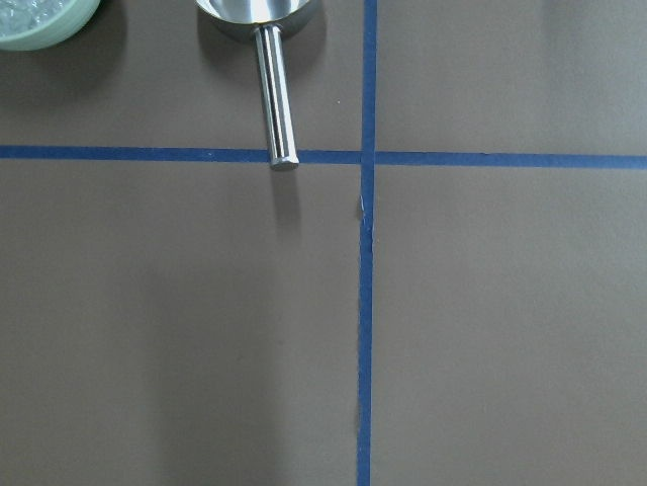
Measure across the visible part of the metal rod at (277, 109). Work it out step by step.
True span ~ 9.7 cm
Edge pixels: (266, 25), (285, 170)
Apparent span = sqrt((285 - 266)**2 + (170 - 25)**2) = 146 px
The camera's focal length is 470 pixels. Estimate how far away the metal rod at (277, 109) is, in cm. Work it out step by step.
Distance from the camera = focal length * true span / apparent span = 470 * 9.7 / 146 = 31.2 cm
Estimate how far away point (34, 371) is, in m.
0.343
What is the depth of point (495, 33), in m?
0.354
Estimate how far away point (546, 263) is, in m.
0.348
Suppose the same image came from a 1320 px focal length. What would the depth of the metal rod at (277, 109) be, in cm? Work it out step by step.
Distance from the camera = focal length * true span / apparent span = 1320 * 9.7 / 146 = 87.7 cm
